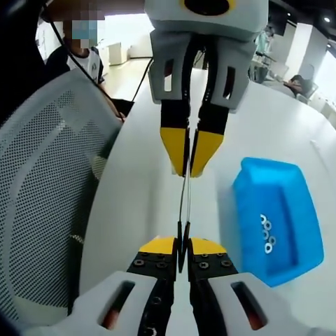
* **the container at (x=294, y=209) to pixel (x=260, y=236) straight line:** 11.7 cm
* **point-to-point distance pixel (x=126, y=94)–pixel (x=122, y=254):** 218.4 cm
* **the container at (x=294, y=209) depth:** 16.7 cm
* **distance camera to pixel (x=126, y=94):** 190.7 cm
